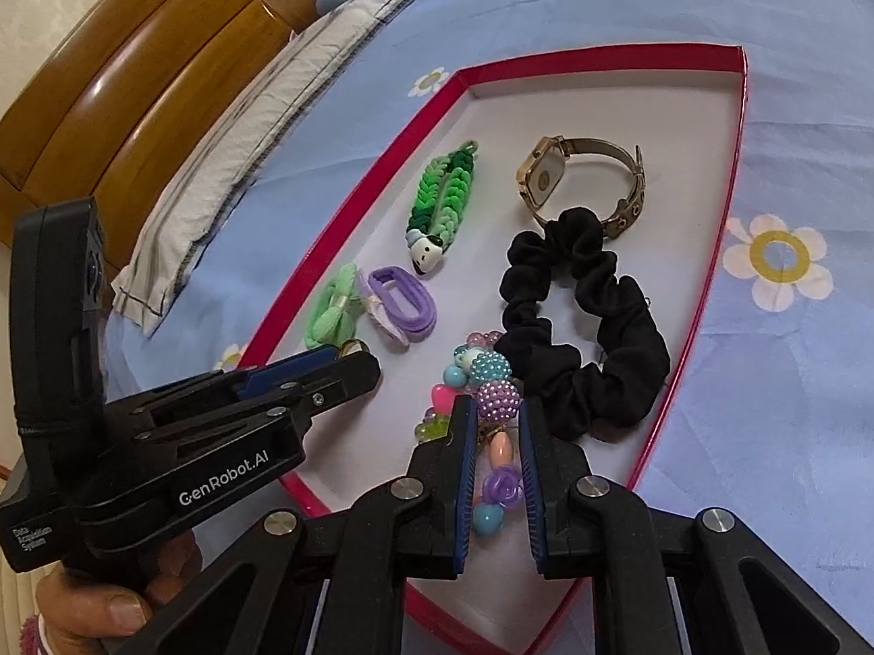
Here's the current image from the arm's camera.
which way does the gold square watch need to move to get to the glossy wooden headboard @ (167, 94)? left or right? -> left
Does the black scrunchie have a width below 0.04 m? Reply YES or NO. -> NO
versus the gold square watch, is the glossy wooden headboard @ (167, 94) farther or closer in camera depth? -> farther
